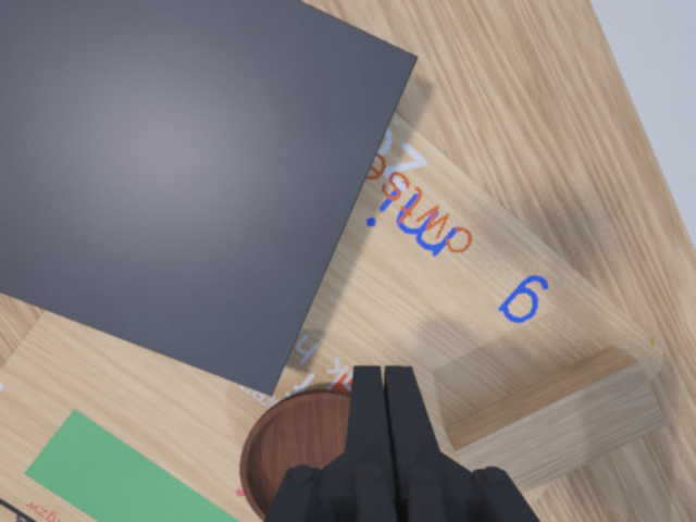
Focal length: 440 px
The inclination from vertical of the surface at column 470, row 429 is 0°.
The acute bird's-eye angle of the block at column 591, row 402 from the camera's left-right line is 28°.
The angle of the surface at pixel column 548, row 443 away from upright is 90°.
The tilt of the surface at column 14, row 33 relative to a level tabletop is 0°.
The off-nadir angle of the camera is 9°.
